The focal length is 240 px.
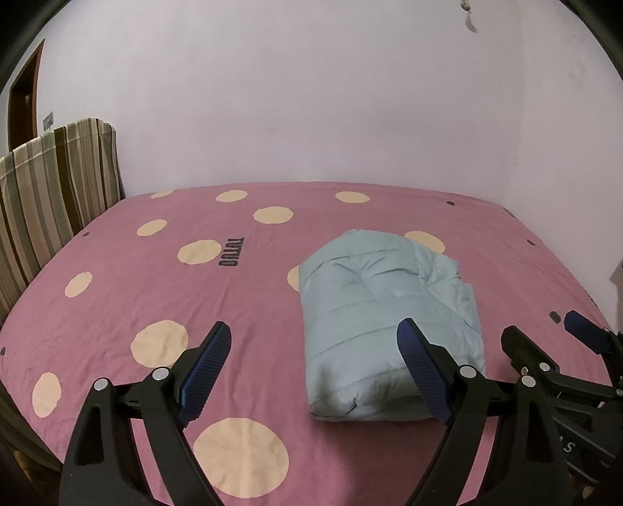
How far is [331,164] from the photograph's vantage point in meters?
0.826

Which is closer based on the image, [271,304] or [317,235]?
[271,304]

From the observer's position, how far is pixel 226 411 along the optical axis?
0.747 feet

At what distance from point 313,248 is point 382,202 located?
33.5 cm

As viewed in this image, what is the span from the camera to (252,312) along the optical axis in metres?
0.368

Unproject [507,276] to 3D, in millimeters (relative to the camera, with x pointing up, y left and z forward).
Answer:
(-31, -461, 437)

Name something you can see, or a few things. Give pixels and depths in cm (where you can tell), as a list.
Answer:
- pale blue quilted jacket (384, 318): 25.5 cm
- plain white wall (311, 96): 68.2 cm
- pink bed sheet (164, 281): 41.4 cm
- striped headboard cover (50, 194)

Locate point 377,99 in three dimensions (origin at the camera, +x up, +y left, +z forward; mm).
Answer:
(566, -219, 676)

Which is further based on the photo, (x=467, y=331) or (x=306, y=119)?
(x=306, y=119)

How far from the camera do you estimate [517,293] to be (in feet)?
1.271

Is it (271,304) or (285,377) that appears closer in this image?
(285,377)

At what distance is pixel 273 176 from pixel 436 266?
2.299 ft

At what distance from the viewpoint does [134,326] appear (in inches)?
12.37

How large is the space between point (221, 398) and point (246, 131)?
83.2cm

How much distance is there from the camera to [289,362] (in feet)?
0.968

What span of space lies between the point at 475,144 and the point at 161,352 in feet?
3.766

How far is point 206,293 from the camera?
0.396m

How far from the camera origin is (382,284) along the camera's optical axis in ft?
1.023
